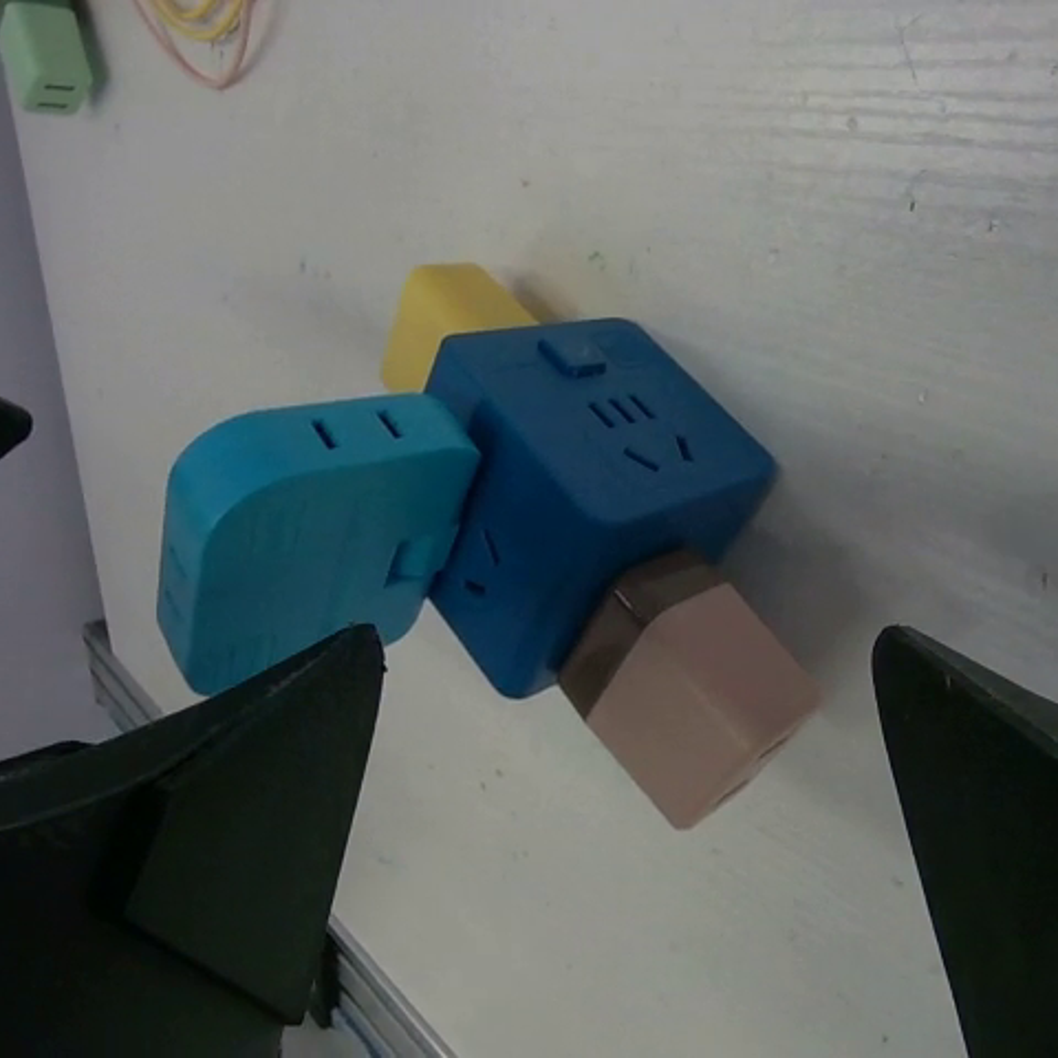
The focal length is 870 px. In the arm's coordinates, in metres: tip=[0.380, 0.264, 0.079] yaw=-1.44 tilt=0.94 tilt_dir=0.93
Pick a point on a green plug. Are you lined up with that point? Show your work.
Green plug: at (47, 93)
Going straight down, the gripper lands at: (836, 563)
Error right in the image ~ -0.409 m
Error up in the image ~ 0.151 m
Image right, in the arm's axes = (cos(yaw), sin(yaw)) = (cos(-1.44), sin(-1.44)) = (0.130, -0.991)
Image up, in the arm's axes = (-sin(yaw), cos(yaw)) = (0.991, 0.130)
Move = error right * image right + error up * image up = -0.409 * (0.130, -0.991) + 0.151 * (0.991, 0.130) = (0.096, 0.425) m
New position = tip + move = (0.380, 0.264) + (0.096, 0.425) = (0.476, 0.689) m
Distance to move = sqrt(0.096**2 + 0.425**2) = 0.436 m
Lined up (within 0.02 m)? 0.436 >= 0.02, so no
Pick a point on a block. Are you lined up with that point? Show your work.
Block: at (311, 523)
Going straight down, the gripper lands at: (836, 563)
Error right in the image ~ -0.045 m
Error up in the image ~ 0.019 m
Image right, in the arm's axes = (cos(yaw), sin(yaw)) = (cos(-1.44), sin(-1.44)) = (0.130, -0.991)
Image up, in the arm's axes = (-sin(yaw), cos(yaw)) = (0.991, 0.130)
Move = error right * image right + error up * image up = -0.045 * (0.130, -0.991) + 0.019 * (0.991, 0.130) = (0.013, 0.047) m
New position = tip + move = (0.380, 0.264) + (0.013, 0.047) = (0.393, 0.311) m
Distance to move = sqrt(0.013**2 + 0.047**2) = 0.049 m
Lined up (within 0.02 m)? 0.049 >= 0.02, so no
